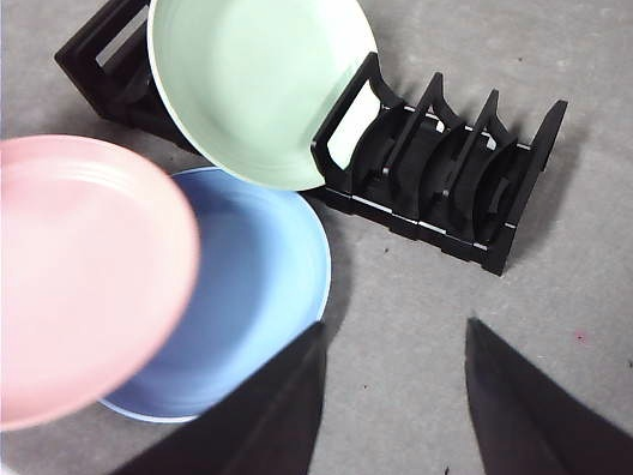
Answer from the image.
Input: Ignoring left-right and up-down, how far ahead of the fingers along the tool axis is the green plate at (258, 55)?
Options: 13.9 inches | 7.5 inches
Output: 13.9 inches
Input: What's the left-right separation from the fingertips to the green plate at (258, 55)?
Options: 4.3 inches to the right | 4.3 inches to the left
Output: 4.3 inches to the left
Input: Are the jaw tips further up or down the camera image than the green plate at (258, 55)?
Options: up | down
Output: down
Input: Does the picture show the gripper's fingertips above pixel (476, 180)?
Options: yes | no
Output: no
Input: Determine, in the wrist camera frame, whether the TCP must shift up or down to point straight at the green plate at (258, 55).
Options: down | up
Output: up
